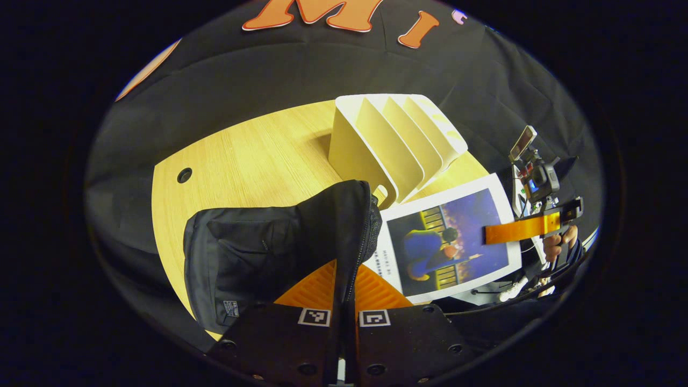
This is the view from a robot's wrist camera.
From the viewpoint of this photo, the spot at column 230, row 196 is 351 mm away.
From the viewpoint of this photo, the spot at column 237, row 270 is 255 mm away.
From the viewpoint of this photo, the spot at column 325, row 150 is 460 mm away.
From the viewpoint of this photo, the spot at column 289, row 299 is 82 mm away.
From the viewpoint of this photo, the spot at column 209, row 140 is 421 mm away.
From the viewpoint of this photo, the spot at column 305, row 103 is 546 mm away.
